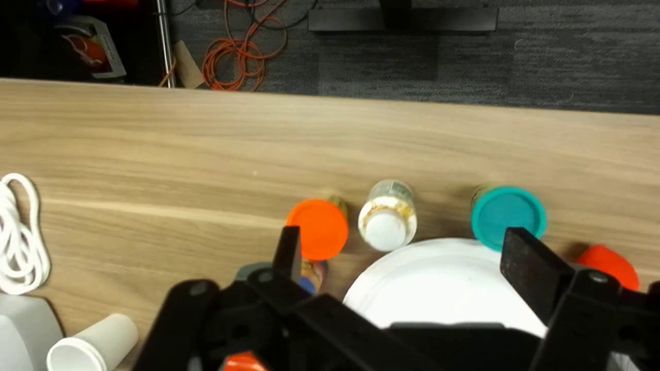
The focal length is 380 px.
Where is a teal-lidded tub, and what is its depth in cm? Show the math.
Position in the image: (508, 216)
Edge pixels: (472, 228), (542, 204)
Apparent span = sqrt((542 - 472)^2 + (228 - 204)^2) = 74 px
Actual span: about 5.1 cm
Distance from the camera = focal length * actual span / apparent span = 380 * 5.1 / 74 = 26.2 cm
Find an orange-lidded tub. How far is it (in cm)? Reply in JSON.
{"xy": [317, 230], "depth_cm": 30.8}
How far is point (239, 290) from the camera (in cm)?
11.5
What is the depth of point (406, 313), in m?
0.36
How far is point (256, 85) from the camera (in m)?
1.45
